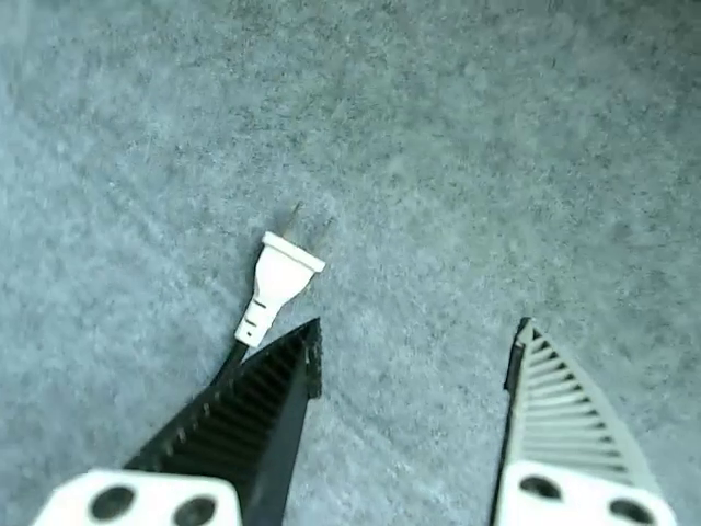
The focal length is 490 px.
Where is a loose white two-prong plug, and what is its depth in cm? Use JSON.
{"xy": [280, 288], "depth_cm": 17.3}
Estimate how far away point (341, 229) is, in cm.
18.4
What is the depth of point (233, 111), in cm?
18.3
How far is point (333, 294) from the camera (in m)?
0.183
